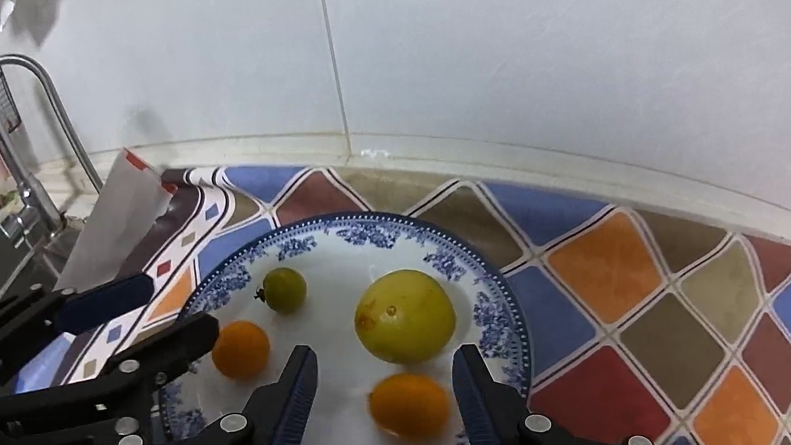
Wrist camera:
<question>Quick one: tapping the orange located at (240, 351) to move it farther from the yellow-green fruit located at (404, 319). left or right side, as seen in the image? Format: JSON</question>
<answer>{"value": "right"}</answer>
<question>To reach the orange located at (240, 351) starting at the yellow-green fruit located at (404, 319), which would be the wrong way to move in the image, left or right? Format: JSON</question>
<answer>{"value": "right"}</answer>
